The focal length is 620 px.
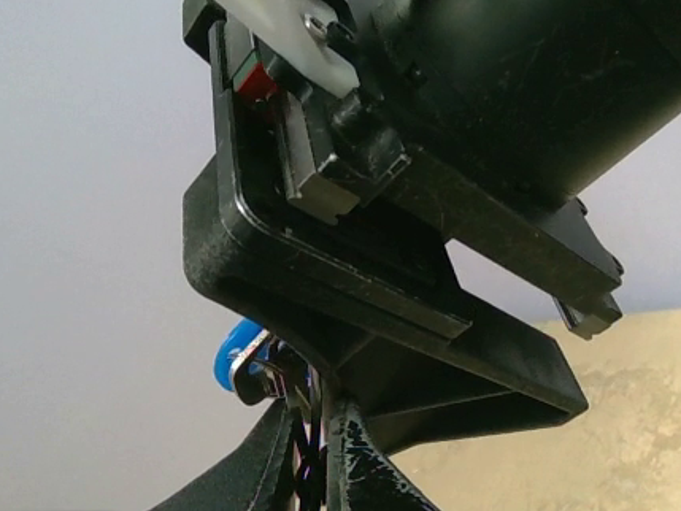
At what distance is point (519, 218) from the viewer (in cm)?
10.7

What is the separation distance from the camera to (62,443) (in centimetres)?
65.7

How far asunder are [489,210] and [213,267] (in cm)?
4.6

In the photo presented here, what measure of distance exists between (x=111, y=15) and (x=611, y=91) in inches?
30.82

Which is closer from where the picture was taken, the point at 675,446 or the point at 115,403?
the point at 675,446

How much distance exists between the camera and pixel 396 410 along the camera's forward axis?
0.15m

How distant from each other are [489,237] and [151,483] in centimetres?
70.5

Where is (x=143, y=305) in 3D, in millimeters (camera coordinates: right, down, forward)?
(-236, 61, 741)

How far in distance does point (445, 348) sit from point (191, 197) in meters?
0.05

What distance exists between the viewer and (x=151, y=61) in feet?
2.61

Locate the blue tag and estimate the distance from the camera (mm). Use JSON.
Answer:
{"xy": [232, 353], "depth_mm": 135}

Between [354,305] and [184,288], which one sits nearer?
[354,305]

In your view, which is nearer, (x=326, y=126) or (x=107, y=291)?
(x=326, y=126)

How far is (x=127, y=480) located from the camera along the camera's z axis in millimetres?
693

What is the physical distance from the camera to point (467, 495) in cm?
65.6

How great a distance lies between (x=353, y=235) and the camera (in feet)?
0.33

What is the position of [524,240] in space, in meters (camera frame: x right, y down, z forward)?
(0.033, -0.003, 0.111)

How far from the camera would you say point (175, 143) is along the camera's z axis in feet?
2.62
